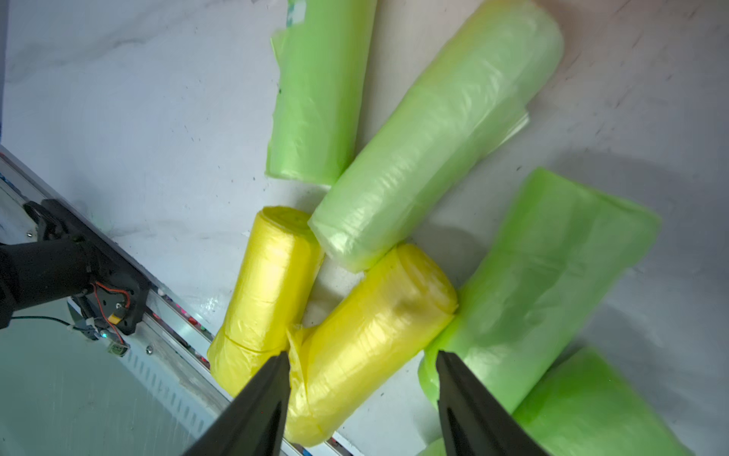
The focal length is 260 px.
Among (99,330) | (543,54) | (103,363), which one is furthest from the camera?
(103,363)

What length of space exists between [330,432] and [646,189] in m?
0.224

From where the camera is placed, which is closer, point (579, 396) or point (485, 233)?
point (579, 396)

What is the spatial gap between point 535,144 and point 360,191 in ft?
0.342

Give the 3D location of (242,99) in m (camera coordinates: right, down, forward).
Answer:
(-0.097, -0.095, 0.212)

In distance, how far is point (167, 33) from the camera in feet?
0.763

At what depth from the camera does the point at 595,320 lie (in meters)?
0.146

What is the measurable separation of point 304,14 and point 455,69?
0.086 metres

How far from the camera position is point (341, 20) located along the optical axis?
0.453ft

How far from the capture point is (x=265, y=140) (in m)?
0.208

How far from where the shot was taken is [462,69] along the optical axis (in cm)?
11.6

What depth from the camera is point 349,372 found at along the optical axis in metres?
0.147

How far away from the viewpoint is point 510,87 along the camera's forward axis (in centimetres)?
10.9

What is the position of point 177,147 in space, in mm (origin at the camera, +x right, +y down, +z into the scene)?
(-174, -66, 243)

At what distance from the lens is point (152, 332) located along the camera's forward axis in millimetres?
291

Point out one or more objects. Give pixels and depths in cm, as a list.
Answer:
- desk [138,118]: 25.7 cm
- pale green roll [433,129]: 12.1 cm

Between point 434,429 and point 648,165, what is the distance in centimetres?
20.0

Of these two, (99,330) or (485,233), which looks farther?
(99,330)
